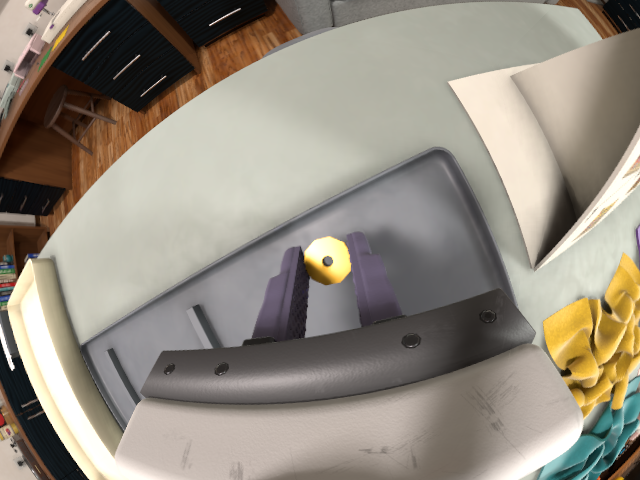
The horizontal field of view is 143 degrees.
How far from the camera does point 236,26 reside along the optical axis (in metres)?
1.029

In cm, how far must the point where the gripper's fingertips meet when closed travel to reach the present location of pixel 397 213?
7.6

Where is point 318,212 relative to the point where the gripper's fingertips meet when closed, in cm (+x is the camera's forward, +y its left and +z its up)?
(4.7, 0.6, 3.0)

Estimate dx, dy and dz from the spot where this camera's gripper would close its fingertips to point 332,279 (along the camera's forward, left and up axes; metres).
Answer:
(-0.008, -0.003, -0.014)

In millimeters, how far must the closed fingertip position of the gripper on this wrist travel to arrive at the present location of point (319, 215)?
56

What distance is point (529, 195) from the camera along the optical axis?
17.7 cm

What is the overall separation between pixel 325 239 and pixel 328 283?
25 mm

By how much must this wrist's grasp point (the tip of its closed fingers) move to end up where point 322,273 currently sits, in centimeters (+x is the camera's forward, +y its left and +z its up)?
(-0.7, 0.3, -1.1)

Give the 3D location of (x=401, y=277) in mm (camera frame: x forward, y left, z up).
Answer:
(193, -64, -29)

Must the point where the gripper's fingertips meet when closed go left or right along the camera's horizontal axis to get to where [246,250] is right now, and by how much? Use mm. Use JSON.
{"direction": "left", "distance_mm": 65}

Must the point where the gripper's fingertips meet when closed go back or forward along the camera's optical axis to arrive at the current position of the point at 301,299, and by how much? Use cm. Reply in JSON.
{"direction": "back", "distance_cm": 3.3}

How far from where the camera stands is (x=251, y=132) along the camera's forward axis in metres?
0.215

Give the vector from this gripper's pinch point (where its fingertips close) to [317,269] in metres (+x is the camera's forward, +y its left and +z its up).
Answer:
(-0.007, 0.006, -0.008)

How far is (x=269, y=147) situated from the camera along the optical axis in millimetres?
213

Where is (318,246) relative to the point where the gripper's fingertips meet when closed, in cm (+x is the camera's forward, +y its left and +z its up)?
(-0.7, 0.5, 0.5)

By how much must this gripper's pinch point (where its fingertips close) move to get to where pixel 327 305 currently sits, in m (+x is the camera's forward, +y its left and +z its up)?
(0.048, -0.002, -0.044)

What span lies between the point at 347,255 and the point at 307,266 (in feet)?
0.078

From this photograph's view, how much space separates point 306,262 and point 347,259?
0.077 feet

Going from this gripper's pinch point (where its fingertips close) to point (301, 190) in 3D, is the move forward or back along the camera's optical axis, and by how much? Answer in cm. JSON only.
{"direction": "forward", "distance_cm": 5.6}

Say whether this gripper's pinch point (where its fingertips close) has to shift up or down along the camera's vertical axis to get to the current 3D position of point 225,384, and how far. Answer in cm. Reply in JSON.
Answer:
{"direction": "down", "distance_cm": 2.9}
